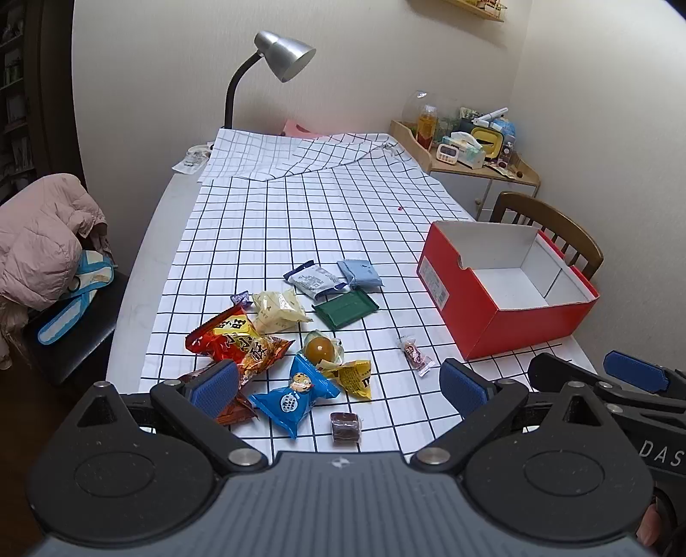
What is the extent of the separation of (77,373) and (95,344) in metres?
0.102

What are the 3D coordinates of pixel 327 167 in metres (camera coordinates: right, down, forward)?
(-0.038, -0.357, 0.927)

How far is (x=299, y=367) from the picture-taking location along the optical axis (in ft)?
1.209

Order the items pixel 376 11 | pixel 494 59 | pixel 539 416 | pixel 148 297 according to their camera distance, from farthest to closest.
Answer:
pixel 494 59 > pixel 376 11 > pixel 148 297 > pixel 539 416

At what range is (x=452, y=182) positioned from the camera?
3.470ft

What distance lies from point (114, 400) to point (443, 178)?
1.129 meters

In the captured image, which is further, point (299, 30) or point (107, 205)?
point (107, 205)

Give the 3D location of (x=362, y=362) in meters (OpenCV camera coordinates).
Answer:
(0.026, 0.092, 0.376)

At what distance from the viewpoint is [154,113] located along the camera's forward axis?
903 mm

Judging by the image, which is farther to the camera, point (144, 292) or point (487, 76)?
point (487, 76)

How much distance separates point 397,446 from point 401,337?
17.0cm

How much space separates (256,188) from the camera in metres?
0.768

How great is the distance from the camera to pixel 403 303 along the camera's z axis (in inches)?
20.60

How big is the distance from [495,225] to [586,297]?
9.11 inches

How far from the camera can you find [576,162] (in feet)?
3.146

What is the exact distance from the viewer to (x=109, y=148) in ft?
3.012

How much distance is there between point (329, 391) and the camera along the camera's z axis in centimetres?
35.5

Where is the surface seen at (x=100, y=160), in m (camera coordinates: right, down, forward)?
(-0.944, -0.494, 0.932)

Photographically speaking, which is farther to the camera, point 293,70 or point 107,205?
point 107,205

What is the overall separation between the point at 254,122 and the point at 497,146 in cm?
100.7

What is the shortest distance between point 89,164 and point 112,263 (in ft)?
1.478

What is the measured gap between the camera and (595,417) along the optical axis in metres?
0.063

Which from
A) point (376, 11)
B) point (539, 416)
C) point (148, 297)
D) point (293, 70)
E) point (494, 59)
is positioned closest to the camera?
point (539, 416)
